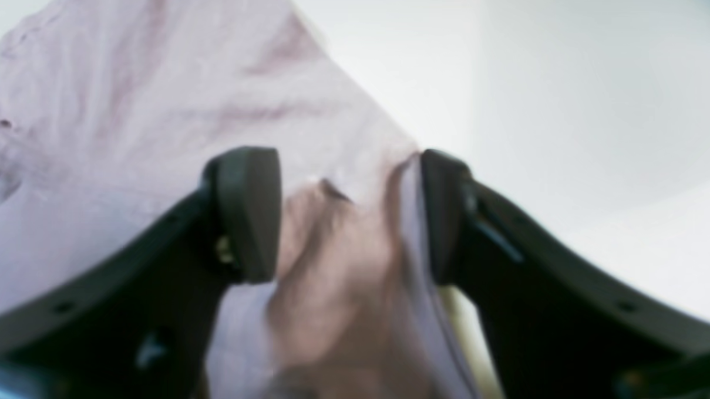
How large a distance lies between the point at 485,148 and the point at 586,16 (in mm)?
61

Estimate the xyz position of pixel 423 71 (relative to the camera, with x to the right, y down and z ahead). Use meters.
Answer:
(0.026, -0.048, 0.122)

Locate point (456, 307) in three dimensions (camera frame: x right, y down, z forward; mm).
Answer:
(30, 32, 95)

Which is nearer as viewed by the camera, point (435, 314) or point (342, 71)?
point (435, 314)

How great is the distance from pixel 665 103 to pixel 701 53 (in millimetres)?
22

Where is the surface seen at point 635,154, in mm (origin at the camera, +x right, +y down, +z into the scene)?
(91, -15, 105)

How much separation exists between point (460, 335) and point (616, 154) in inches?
3.07

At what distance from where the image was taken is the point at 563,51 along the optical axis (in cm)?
11.5

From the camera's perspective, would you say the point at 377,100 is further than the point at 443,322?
Yes

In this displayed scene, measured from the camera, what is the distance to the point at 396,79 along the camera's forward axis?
12.3cm

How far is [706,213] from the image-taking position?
99 millimetres

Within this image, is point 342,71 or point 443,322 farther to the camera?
point 342,71

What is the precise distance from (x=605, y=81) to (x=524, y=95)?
2.7 centimetres

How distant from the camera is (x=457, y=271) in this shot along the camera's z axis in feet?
0.286

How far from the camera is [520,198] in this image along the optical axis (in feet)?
0.355

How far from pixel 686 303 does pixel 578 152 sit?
0.054m

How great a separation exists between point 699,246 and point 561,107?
0.192 ft

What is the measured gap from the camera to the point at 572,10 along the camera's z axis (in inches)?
4.60

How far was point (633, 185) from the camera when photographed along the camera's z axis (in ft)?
0.340

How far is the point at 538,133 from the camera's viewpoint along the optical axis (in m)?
0.111

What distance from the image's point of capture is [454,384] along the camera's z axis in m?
0.091
